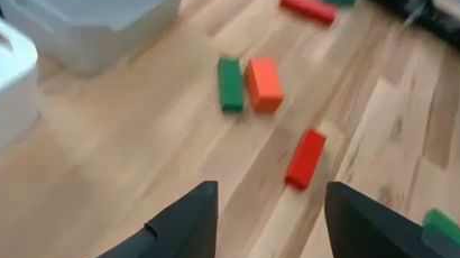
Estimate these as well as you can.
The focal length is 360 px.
- Quick one: lateral offset from the jaws to the green block at (438,221)? (in m) Format: JSON Use signs: + is right.
- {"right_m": 0.207}
- How close are the fingertips to the red bar at (301,171), distance-wise? (in m) Format: JSON
- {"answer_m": 0.281}
- how far till the fingertips are even with the green block at (438,221)
(in m) Format: JSON
- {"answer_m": 0.254}
- Based on the hand-eye camera, up or down to aim at the green block at (438,221)? Format: JSON
- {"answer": "down"}
